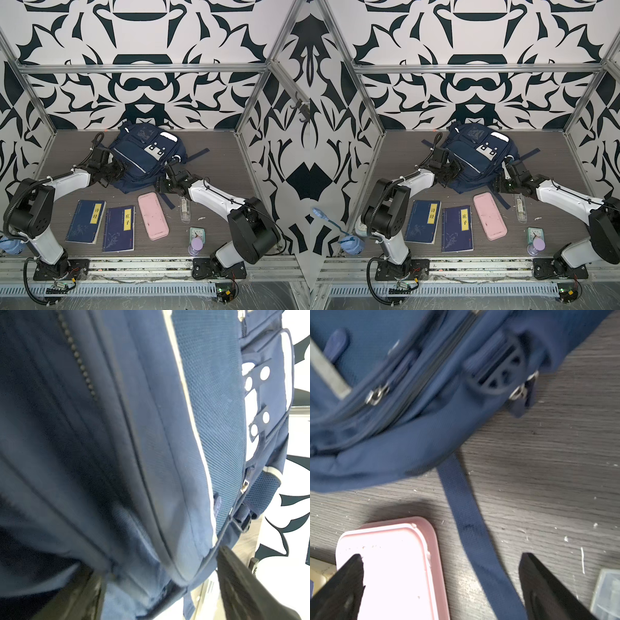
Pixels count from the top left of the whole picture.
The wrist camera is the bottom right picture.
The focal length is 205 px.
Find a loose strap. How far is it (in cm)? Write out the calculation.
Position in the image: (467, 515)
Edge pixels: (465, 552), (492, 540)
Apparent size = sqrt((492 - 465)^2 + (552 - 540)^2) = 30 px
Actual size: about 2.5 cm
Distance from the camera = focal length * actual size / apparent size = 205 * 2.5 / 30 = 17.1 cm
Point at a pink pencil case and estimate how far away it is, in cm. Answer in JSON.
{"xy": [391, 572], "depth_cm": 15.8}
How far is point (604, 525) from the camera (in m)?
0.140
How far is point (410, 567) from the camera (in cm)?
15.4
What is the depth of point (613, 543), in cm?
13.8
